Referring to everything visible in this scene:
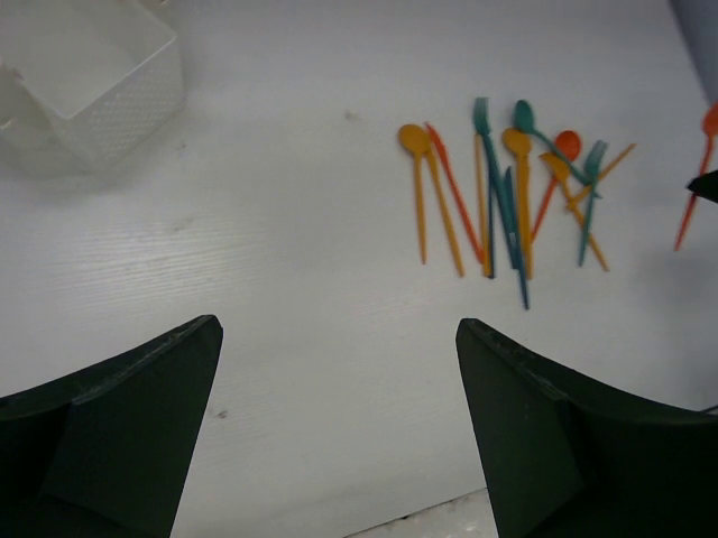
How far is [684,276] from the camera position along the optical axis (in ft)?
1.98

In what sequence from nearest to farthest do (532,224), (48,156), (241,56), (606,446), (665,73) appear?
(606,446) → (48,156) → (241,56) → (532,224) → (665,73)

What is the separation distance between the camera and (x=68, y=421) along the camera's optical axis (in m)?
0.07

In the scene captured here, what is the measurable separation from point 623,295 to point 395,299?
31.7 centimetres

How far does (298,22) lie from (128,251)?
0.34m

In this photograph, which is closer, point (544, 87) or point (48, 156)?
point (48, 156)

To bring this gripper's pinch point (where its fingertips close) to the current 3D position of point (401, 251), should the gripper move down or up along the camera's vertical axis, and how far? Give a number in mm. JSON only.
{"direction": "up", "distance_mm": 44}

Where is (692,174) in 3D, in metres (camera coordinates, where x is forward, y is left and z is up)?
(0.651, -0.508, 0.152)

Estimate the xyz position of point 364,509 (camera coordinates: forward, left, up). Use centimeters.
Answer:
(42.4, -0.9, -22.8)

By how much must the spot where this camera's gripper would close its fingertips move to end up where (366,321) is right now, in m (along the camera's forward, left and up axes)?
(0.317, -0.017, -0.031)

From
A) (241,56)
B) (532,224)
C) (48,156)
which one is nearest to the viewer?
(48,156)

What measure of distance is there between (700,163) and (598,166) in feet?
0.67

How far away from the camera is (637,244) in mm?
591

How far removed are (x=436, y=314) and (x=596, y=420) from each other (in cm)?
42.8

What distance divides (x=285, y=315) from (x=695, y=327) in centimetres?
55.1

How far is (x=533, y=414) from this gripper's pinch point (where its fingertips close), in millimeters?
75

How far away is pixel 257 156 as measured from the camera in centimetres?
47.3

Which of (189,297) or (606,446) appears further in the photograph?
(189,297)

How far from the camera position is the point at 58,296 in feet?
1.29

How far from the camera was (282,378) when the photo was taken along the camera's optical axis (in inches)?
16.95

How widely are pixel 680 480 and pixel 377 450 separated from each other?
0.42 meters

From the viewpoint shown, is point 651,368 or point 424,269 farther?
point 651,368

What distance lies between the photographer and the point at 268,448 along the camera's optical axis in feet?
1.36

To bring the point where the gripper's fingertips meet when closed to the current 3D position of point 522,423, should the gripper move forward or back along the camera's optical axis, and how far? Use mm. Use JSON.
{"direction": "back", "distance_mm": 56}

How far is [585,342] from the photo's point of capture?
1.752 feet

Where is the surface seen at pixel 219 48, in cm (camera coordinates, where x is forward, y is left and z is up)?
(48.8, 15.2, 25.5)

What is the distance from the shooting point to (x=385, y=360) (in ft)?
1.52
